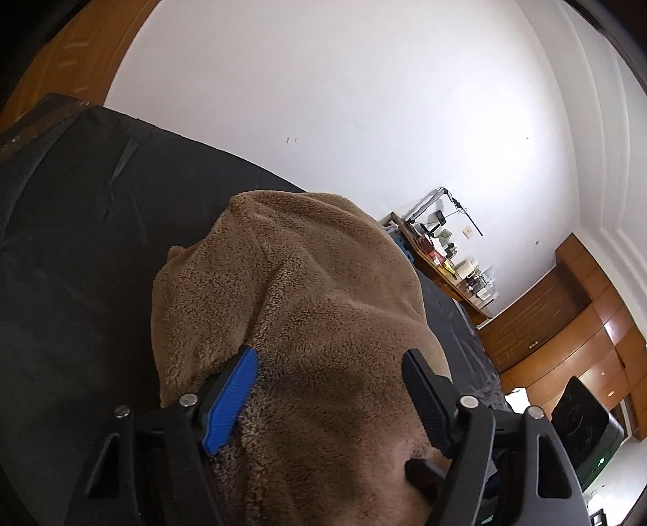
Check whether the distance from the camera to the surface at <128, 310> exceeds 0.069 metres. yes
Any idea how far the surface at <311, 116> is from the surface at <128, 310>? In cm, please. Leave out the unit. 148
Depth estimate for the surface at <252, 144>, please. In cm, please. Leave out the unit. 127
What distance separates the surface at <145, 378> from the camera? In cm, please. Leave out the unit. 10
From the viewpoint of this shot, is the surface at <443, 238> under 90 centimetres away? no
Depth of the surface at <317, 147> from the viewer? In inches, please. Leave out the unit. 54
